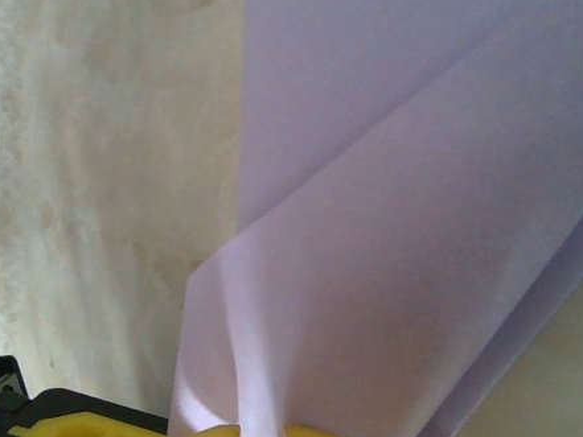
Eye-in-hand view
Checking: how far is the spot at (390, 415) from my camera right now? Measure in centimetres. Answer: Approximately 8.7 cm
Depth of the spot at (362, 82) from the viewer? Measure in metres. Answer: Approximately 0.096 m
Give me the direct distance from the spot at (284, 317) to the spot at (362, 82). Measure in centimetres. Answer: Approximately 4.5 cm
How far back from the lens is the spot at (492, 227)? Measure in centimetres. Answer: Approximately 7.8 cm
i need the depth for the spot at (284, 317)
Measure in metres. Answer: Approximately 0.096 m
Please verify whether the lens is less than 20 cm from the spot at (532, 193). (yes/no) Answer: Yes
